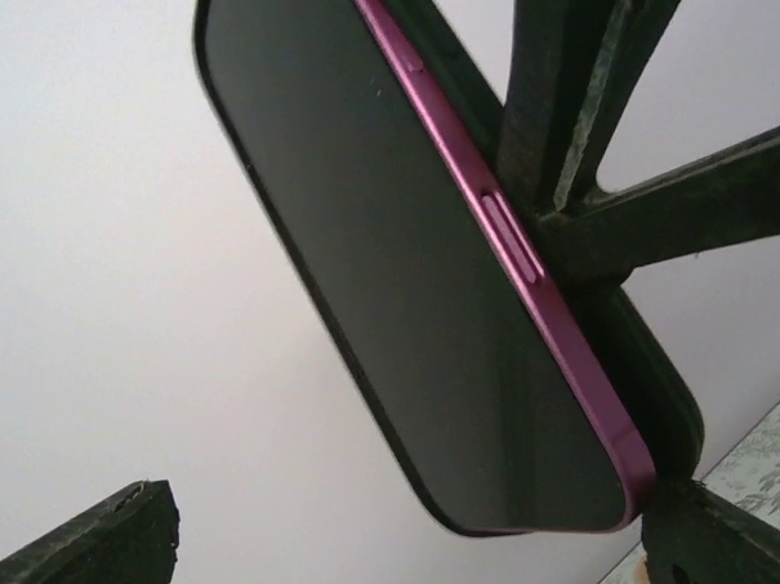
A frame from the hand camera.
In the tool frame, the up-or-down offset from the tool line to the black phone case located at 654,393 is 2cm up.
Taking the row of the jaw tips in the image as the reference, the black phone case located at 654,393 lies above it.
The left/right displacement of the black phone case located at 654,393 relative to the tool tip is 4cm right.
